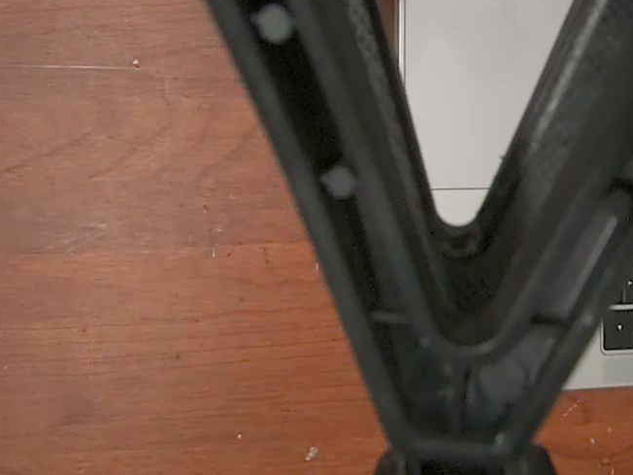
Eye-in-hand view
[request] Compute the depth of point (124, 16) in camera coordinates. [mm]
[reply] 283
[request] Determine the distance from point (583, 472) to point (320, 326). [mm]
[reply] 140
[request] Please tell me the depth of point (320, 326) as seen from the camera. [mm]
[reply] 304
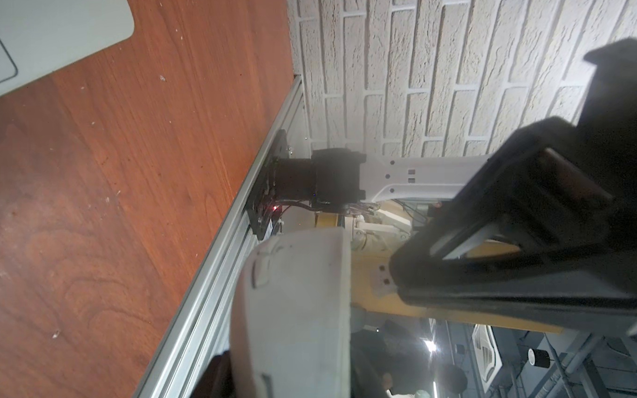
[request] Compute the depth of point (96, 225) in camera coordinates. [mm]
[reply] 171
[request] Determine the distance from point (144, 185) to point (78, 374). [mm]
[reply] 109
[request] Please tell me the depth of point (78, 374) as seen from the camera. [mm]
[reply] 164
